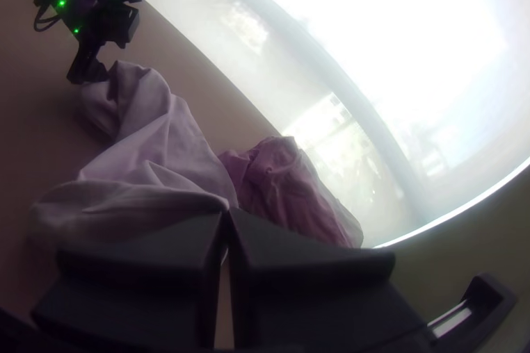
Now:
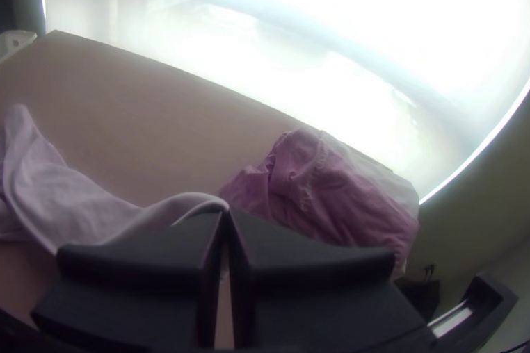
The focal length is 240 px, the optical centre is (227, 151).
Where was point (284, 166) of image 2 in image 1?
[264, 161]
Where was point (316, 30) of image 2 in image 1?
[328, 68]
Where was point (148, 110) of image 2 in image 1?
[160, 70]
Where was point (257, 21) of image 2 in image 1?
[281, 39]
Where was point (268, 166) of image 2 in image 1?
[250, 156]
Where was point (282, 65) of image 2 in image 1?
[284, 85]
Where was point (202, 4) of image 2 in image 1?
[241, 3]
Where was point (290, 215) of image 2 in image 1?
[255, 203]
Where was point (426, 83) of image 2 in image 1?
[402, 150]
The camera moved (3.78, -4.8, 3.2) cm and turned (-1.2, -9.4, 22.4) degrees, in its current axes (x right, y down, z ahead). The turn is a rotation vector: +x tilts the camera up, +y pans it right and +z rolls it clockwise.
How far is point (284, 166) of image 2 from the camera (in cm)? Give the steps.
Same point in image 1: (264, 161)
Lens distortion: small
Corrected for the turn = (264, 161) rotated by (1.2, 9.4, -22.4) degrees = (305, 133)
Shift in y = 133 − 166 = -33 px
Pixels from centre = 133 − 151 = -18 px
Depth = (focal length × move down − pixels from centre × move ahead) ÷ shift = (240 × (-4.8) − (-18) × 3.2) ÷ (-33) = (-1152 − (-57.6)) ÷ (-33) = -1094.4 ÷ (-33) = 33.2 cm
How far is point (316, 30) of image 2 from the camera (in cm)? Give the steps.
Same point in image 1: (328, 68)
Lens distortion: too large to triangulate
Depth by eye ≈ 54.2 cm
